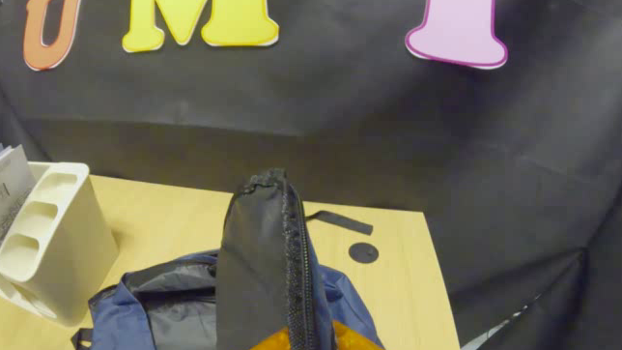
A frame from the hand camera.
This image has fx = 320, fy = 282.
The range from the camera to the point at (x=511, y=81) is 449 mm.
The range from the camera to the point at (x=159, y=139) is 661 mm.
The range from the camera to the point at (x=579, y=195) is 504 mm.
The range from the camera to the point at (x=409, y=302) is 457 mm.
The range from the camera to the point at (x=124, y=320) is 352 mm.
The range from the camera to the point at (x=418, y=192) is 635 mm.
